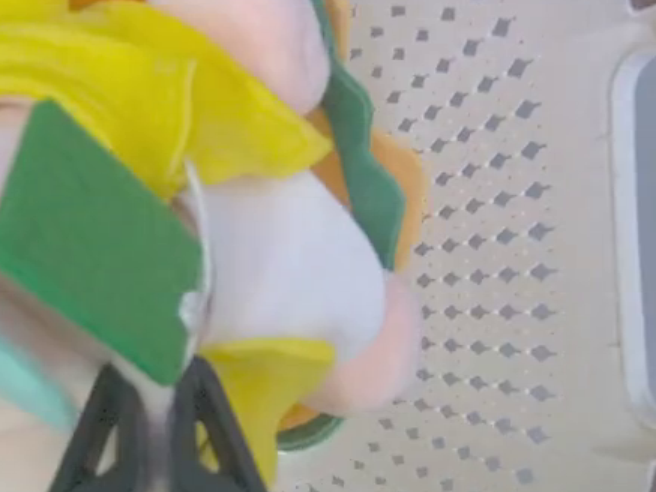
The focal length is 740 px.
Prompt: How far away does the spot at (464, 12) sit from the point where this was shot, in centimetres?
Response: 26.4

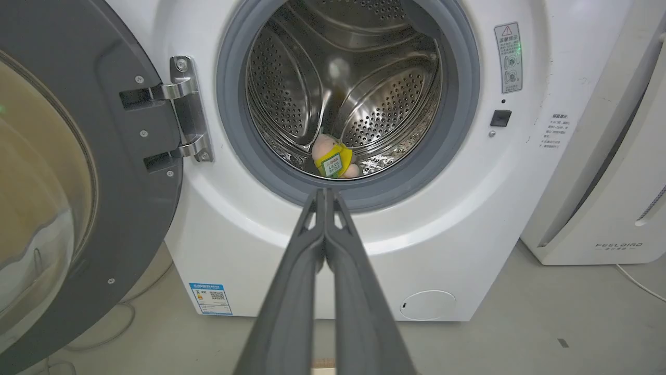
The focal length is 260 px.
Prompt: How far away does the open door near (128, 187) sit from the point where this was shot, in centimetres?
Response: 29.0

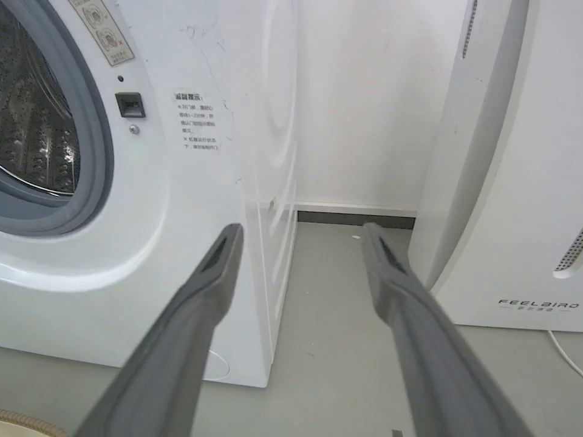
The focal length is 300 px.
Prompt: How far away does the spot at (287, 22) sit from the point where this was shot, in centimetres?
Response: 48.4

